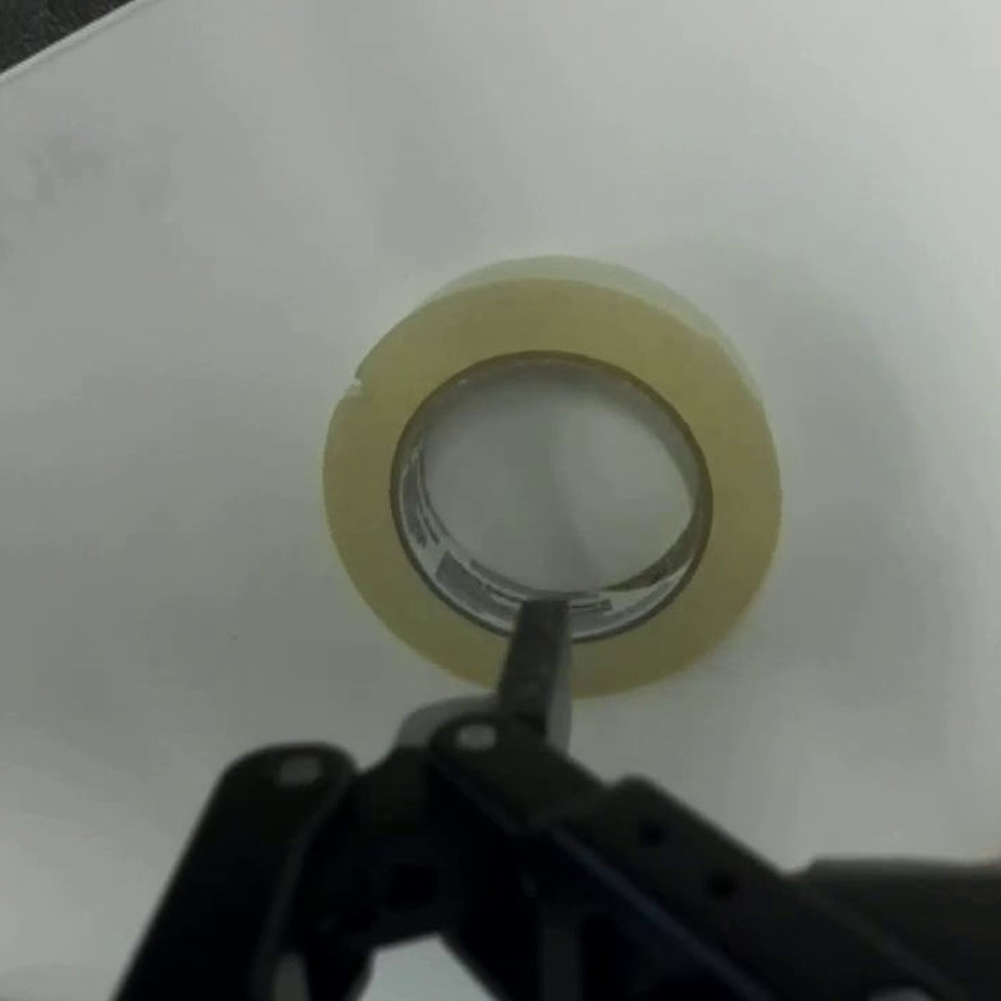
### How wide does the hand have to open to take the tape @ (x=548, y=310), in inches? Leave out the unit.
4.7

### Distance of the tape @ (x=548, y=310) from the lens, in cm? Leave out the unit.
24.0

